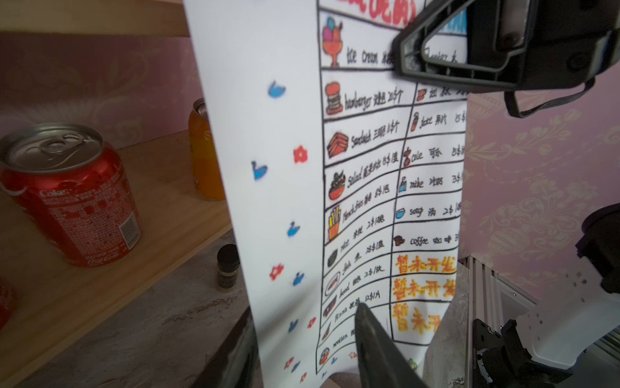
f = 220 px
Along the gripper's forward direction, how far do the fingertips have left to the small black-lidded jar? 22.2 cm forward.
Along the gripper's forward direction, how far do the fingertips have left to the menu? 3.1 cm forward.
Along the gripper's forward direction, how far do the fingertips have left to the red cola can located at <63, 177>? 7.1 cm forward.
Does the extended centerline of the gripper come within 3 cm of the menu? (Y/N) N
Operator question: how far should I jog the arm left/right and up/down to center on the red cola can located at <63, 177>? Adjust 16.4 cm left and 3.0 cm up.
What side-to-side motion aligns the claw with the small black-lidded jar? About 14.5 cm left, I think.
